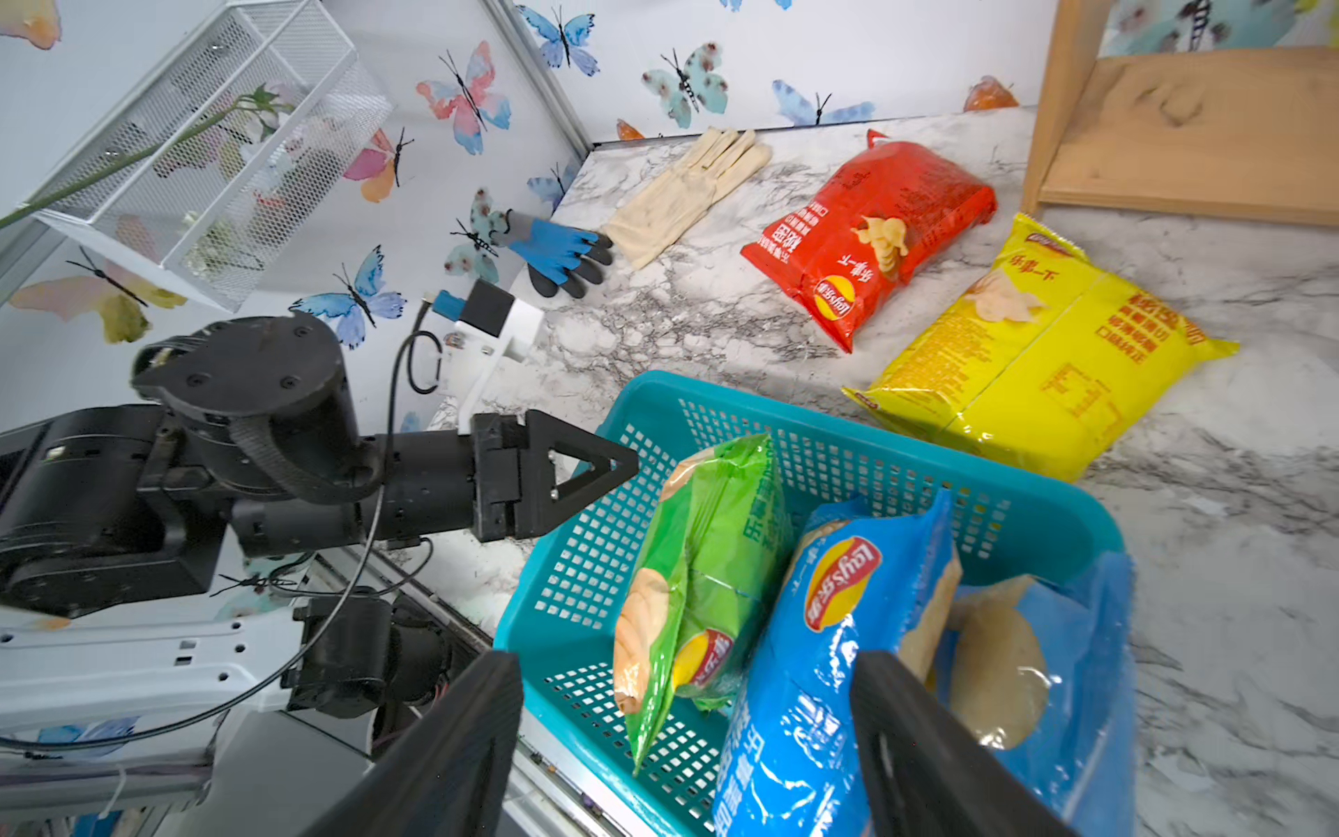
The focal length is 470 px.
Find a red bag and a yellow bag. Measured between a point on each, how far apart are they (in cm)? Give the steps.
Red bag: pixel (895, 181), depth ≈ 44.6 cm
Yellow bag: pixel (1053, 353), depth ≈ 33.1 cm
Gap across the image ≈ 17.6 cm
Depth gap = 44.6 - 33.1 = 11.5 cm
Distance = √(gap across the image² + depth gap²) = √(17.6² + 11.5²) = 21.0 cm
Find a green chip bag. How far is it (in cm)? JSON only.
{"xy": [713, 556], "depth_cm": 23.6}
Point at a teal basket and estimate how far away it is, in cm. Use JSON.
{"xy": [1029, 524], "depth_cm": 28.3}
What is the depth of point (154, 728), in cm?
31.9
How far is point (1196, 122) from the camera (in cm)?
35.1
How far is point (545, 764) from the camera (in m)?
0.418
